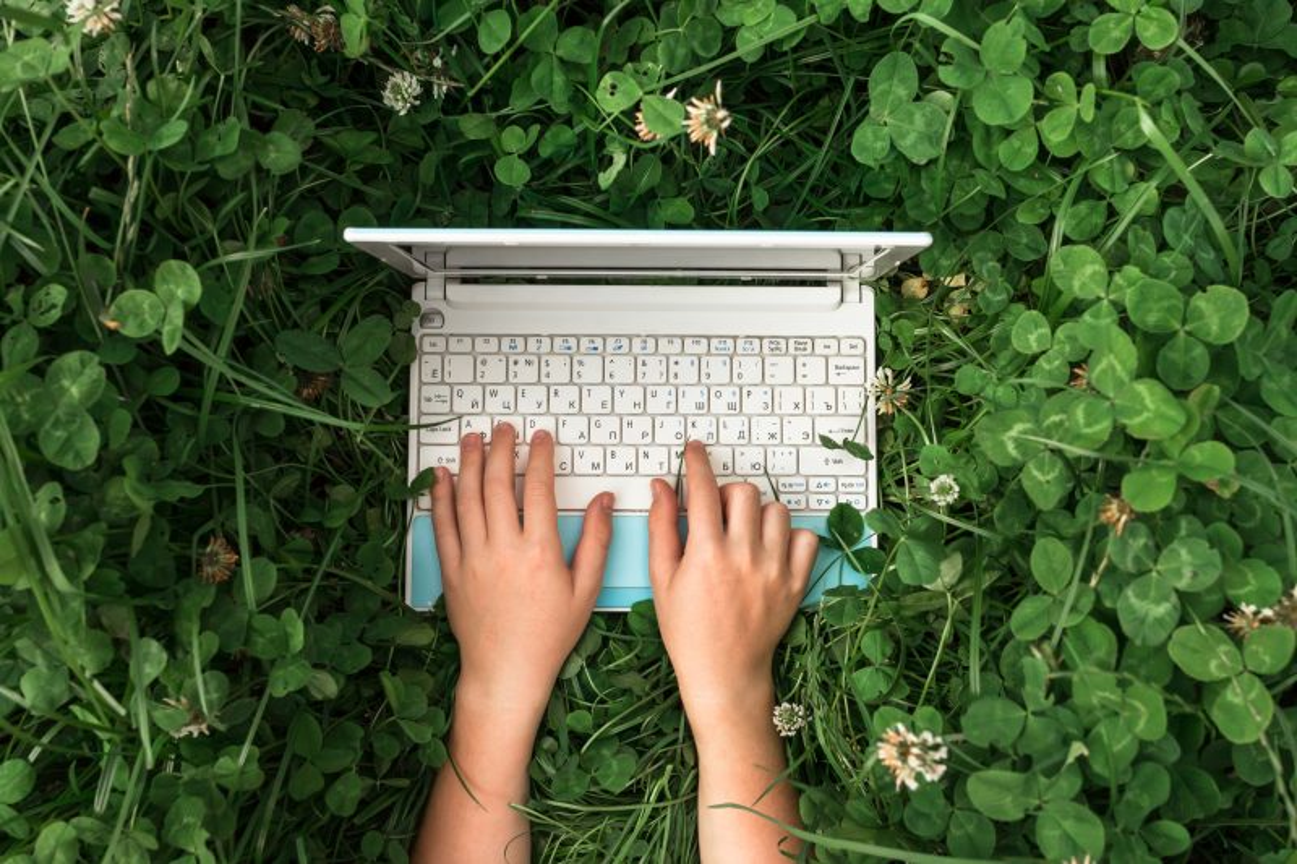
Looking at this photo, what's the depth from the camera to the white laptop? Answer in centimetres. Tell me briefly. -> It's about 65.9 centimeters away.
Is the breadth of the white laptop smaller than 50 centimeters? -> yes
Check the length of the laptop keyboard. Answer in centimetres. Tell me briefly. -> around 25.1 centimeters
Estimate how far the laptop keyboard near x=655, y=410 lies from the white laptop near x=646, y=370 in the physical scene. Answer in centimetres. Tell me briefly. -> Close to 2.3 centimeters.
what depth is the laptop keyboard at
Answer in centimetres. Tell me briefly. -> It's 66.1 centimeters away.
